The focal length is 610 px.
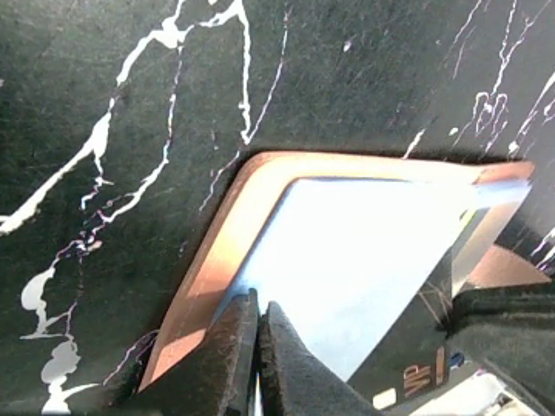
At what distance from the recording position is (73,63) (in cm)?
8.2

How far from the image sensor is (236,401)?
0.269ft

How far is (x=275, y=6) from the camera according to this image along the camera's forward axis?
0.324 feet

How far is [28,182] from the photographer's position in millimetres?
89

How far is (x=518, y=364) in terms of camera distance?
18.8cm

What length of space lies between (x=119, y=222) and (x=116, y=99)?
2.6cm

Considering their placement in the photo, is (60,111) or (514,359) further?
(514,359)

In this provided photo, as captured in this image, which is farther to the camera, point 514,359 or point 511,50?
point 514,359

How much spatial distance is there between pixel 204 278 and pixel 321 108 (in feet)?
0.145

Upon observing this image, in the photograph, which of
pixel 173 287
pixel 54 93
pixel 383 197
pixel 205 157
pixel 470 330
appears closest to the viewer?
pixel 54 93

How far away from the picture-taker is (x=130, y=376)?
145mm

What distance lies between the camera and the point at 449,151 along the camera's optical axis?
18.1cm

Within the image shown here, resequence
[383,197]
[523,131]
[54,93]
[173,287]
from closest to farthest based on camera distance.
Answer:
[54,93]
[173,287]
[383,197]
[523,131]

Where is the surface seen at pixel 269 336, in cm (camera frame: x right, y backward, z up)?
(-0.2, -11.1, -2.4)

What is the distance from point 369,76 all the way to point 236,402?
0.076m

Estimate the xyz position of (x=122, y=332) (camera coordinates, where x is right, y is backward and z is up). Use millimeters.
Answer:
(-34, -131, -27)

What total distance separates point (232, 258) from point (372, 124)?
0.045 meters

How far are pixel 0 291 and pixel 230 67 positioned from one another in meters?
0.054

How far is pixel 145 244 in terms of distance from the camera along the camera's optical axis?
117 mm

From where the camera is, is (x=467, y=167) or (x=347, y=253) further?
(x=467, y=167)

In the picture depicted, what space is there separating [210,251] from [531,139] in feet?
0.475

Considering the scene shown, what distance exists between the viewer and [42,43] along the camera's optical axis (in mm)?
77

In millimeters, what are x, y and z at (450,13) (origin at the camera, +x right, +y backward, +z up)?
(38, -133, 42)
